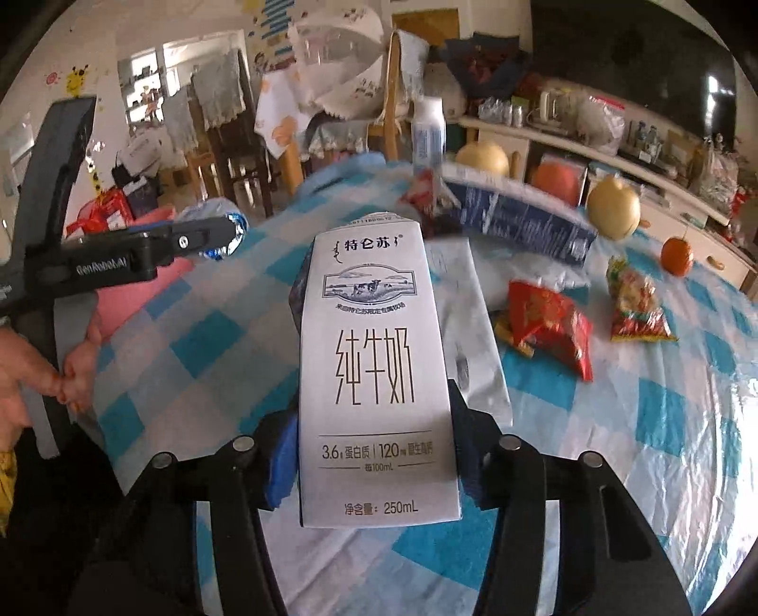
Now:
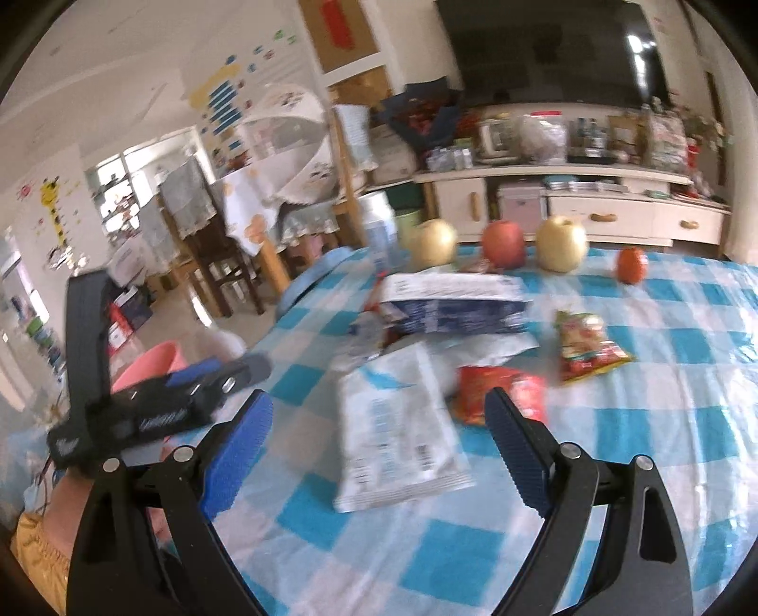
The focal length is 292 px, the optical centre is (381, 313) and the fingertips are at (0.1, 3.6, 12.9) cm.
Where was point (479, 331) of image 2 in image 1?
[537, 248]
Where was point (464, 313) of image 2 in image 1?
[525, 222]
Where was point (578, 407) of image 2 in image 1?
[623, 369]
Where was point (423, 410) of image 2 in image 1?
[467, 314]
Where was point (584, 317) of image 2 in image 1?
[641, 274]
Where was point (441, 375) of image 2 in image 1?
[488, 285]
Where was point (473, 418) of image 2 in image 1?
[519, 341]
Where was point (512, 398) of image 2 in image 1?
[568, 330]
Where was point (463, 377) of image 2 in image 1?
[511, 293]
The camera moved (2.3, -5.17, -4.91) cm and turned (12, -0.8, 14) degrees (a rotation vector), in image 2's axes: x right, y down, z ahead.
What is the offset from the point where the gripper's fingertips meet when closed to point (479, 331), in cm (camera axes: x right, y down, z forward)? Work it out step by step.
Match in image 1: (537, 248)
Lens distortion: too large to triangulate
Estimated depth ≈ 25.5 cm
Right of the camera ≈ 8.9 cm
Down from the camera ≈ 1.6 cm
From the fingertips = (right, down, depth) - fingertips = (8.9, 1.6, 25.5) - (0.1, 3.6, 12.9) = (8.8, -2.0, 12.6) cm
Between the fingers? no
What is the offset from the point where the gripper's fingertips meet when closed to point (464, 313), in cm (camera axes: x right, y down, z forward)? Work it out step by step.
Match in image 1: (525, 222)
Lens distortion: too large to triangulate
Estimated depth ≈ 25.0 cm
Right of the camera ≈ 7.4 cm
Down from the camera ≈ 0.0 cm
From the fingertips = (right, down, depth) - fingertips = (7.4, 0.0, 25.0) - (0.1, 3.6, 12.9) = (7.3, -3.6, 12.1) cm
Between the fingers? no
